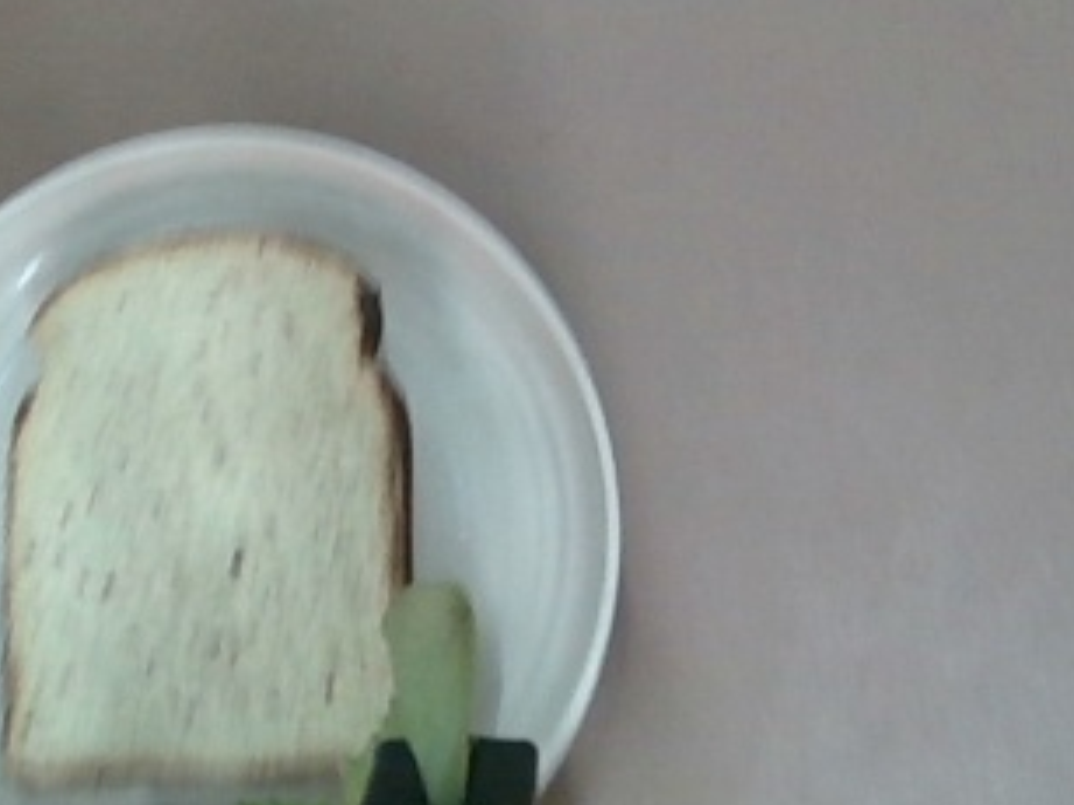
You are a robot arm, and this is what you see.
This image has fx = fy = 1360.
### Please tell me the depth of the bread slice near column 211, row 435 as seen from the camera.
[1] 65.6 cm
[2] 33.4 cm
[2] 33.4 cm

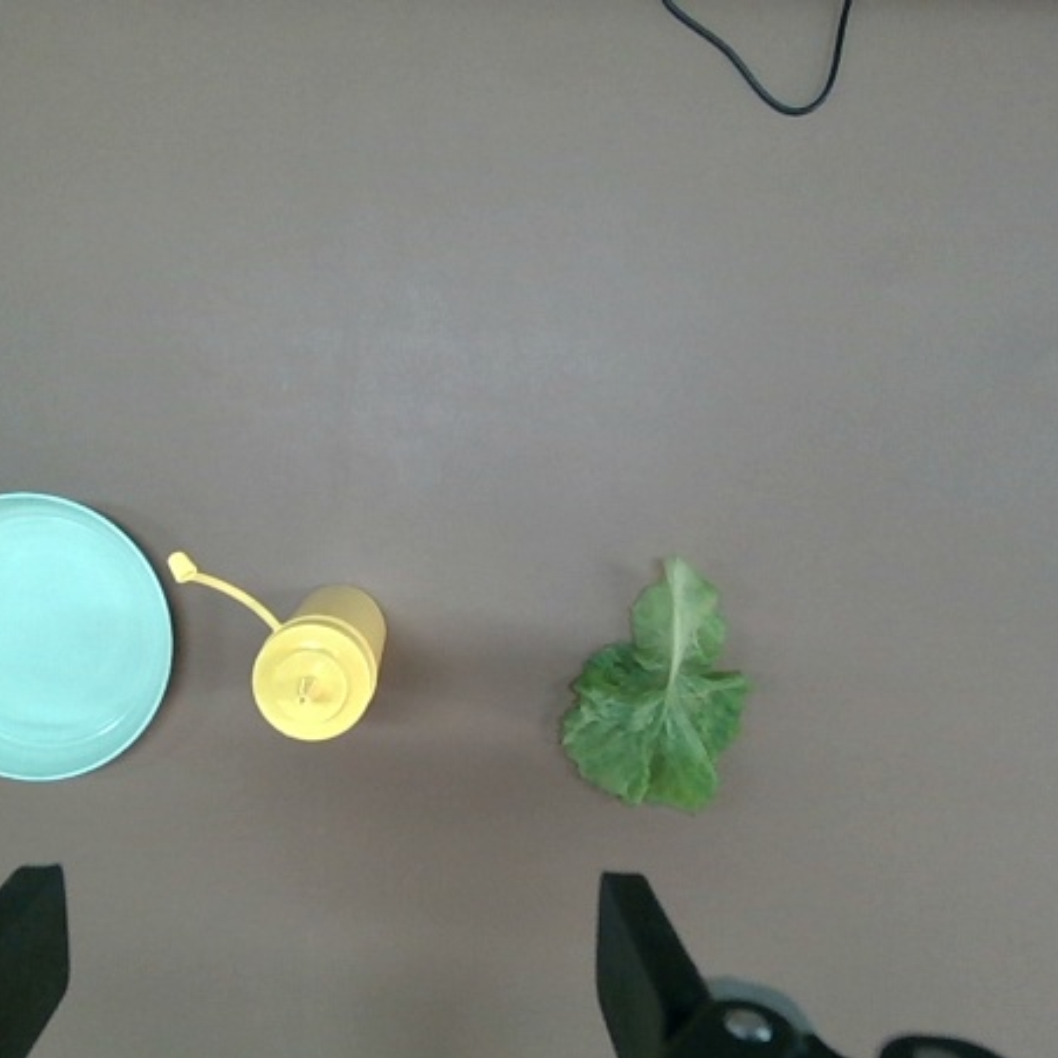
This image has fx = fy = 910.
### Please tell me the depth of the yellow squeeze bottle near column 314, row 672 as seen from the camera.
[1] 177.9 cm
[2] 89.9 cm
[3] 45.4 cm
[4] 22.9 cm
[3] 45.4 cm

